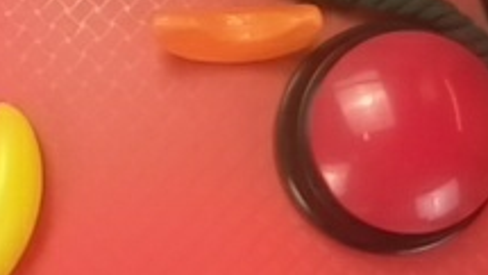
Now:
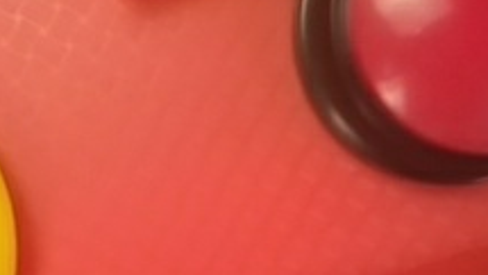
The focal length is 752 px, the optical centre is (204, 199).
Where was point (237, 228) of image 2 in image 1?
[200, 244]
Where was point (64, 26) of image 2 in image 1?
[114, 68]
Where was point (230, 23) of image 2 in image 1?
[232, 96]
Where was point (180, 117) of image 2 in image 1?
[179, 153]
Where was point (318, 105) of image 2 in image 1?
[281, 170]
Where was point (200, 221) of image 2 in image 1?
[175, 232]
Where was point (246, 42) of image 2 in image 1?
[240, 111]
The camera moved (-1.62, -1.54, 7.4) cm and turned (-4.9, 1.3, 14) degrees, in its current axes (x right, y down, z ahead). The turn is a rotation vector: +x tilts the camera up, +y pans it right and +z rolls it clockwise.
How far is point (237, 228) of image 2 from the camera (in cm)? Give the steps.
Match in image 1: (200, 244)
Lens distortion: small
Without the rotation = (200, 244) rotated by (4.9, -1.3, -14) degrees = (186, 182)
Shift in x = 186 − 237 = -51 px
Pixels from centre = 186 − 204 = -18 px
Depth = (focal length × move right − pixels from centre × move ahead) / shift = (752 × (-1.62) − (-18) × 7.4) / (-51) = (-1218.24 − (-133.2)) / (-51) = -1085.04 / (-51) = 21.3 cm
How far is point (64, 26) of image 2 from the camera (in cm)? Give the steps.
Match in image 1: (114, 68)
Lens distortion: small
Without the rotation = (114, 68) rotated by (4.9, -1.3, -14) degrees = (57, 29)
Shift in x = 57 − 64 = -7 px, too small to triangulate
Estimated depth ≈ 21.5 cm
